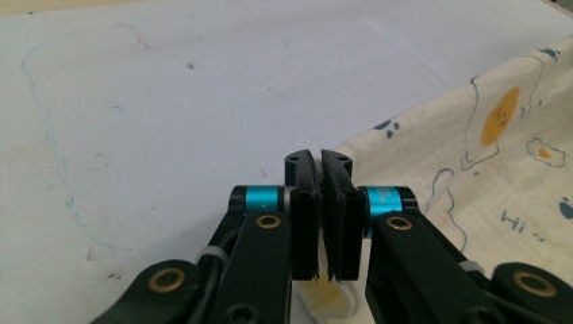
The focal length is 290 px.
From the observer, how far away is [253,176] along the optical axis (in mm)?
166

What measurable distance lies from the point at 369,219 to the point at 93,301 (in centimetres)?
11.5

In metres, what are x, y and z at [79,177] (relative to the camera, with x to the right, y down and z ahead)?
(-0.104, 0.008, 0.146)

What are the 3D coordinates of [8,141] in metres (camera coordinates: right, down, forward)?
(-0.144, -0.011, 0.151)

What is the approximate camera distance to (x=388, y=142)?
0.142 meters

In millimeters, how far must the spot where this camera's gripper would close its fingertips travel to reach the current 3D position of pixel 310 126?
88

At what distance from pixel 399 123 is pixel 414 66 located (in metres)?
0.149

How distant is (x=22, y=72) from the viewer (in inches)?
7.05

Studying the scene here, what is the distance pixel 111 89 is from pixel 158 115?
37mm

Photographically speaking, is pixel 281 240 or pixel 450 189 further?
pixel 450 189

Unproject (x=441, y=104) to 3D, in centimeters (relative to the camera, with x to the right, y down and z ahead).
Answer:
(8.6, -3.2, 16.2)

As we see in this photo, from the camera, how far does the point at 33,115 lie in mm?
163

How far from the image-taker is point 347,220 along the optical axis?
0.078m

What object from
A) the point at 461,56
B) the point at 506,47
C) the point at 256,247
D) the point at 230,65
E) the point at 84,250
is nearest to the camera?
the point at 256,247

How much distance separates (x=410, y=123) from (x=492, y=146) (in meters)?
0.093

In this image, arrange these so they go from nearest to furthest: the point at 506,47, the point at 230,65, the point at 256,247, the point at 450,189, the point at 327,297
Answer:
the point at 256,247
the point at 327,297
the point at 450,189
the point at 230,65
the point at 506,47

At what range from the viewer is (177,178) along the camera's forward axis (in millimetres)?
156

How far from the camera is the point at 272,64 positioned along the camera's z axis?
0.227 m

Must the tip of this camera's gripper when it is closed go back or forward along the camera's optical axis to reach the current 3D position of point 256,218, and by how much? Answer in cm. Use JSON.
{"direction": "back", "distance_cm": 4.2}

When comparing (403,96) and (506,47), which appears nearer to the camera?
(403,96)

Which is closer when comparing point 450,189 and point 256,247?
point 256,247

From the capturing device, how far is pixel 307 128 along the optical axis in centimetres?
19.4

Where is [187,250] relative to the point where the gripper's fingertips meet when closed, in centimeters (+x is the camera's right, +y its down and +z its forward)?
(-5.6, 3.4, 2.2)

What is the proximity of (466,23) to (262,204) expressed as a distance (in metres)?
0.378

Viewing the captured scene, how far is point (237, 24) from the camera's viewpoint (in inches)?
9.84

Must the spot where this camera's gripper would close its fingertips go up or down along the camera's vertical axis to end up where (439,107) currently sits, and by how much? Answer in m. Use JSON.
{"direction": "up", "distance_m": 0.038}

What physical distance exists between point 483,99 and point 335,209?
154mm
